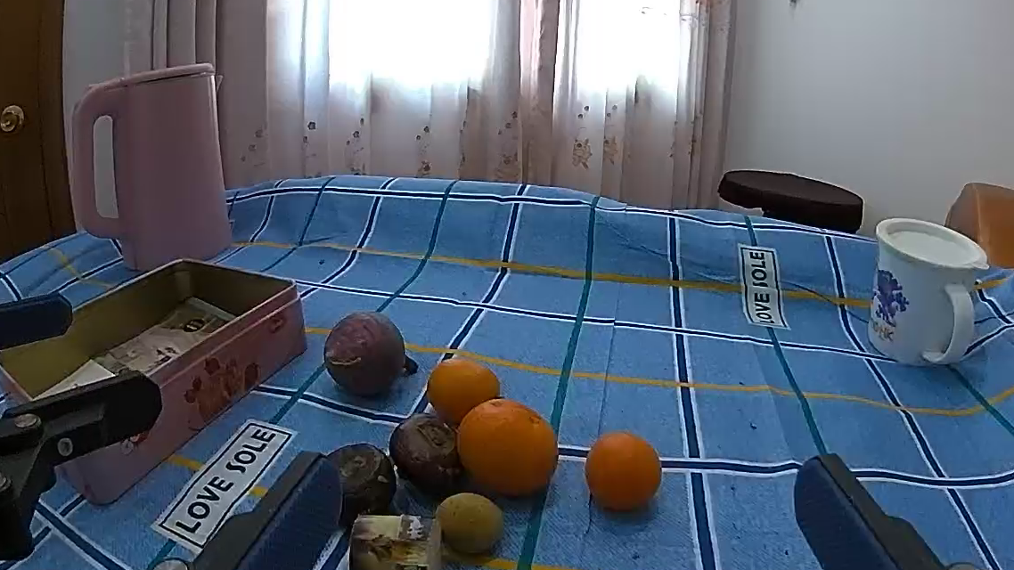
- If a horizontal line swept up the image from its bottom edge, which would it touch first, the small green-brown fruit at (x=470, y=524) or the back orange at (x=463, y=390)?
- The small green-brown fruit.
- Would the small green-brown fruit at (x=470, y=524) have a smaller row number than the back orange at (x=463, y=390) in an image array where row 0 is the top?
- No.
- Suppose the frame gets spun around a half turn. Would the small orange at (x=624, y=470) then be to the right or left of the back orange at (x=463, y=390)?
- Left.
- If someone behind the camera can't find the back orange at (x=463, y=390), should I say check to the left or right of the small orange at (x=624, y=470)?
- Left.
